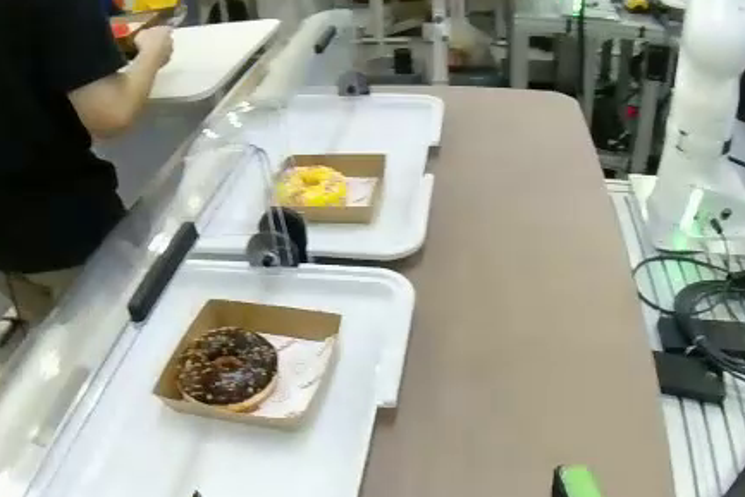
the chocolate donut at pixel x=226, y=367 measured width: 0.094 m.
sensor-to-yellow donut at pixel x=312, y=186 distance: 0.776 m.
